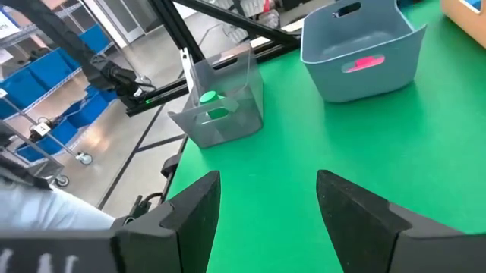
1. Which way to the grey-blue bin located at <367, 38> from the tool tip, left or right?
Right
2. After going 30 inches forward, am I still short of the grey-blue bin located at <367, 38>? True or false?
False
